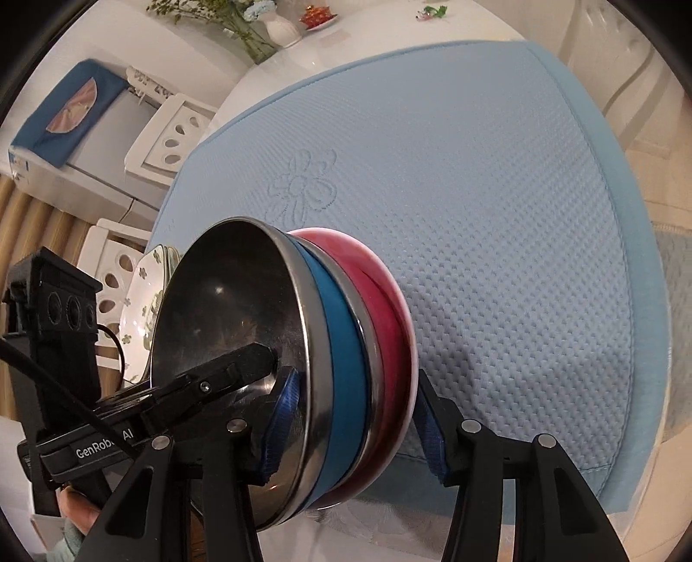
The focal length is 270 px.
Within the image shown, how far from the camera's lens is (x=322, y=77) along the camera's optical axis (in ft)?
0.982

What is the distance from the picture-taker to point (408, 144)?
0.191 meters

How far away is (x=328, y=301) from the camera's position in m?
0.086

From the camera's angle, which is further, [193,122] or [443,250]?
[193,122]

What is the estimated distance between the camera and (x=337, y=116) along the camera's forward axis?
0.809 ft

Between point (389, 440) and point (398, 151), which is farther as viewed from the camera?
point (398, 151)

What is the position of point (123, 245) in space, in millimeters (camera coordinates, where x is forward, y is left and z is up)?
(495, 586, 157)

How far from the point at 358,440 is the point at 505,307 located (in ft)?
0.349

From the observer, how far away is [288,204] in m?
0.240

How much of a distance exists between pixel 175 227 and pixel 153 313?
17.4cm

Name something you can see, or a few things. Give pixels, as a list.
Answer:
- white round desk (268, 82)

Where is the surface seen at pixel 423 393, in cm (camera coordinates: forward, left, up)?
(9.3, -2.8, -3.3)

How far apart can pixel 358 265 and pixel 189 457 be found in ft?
0.318

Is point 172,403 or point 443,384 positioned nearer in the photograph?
point 172,403

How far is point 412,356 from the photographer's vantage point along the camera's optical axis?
9.4 centimetres

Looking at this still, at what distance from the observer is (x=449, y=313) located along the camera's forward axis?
5.76 inches

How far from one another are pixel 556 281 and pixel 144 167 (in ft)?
2.833

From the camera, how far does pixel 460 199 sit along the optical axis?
158mm
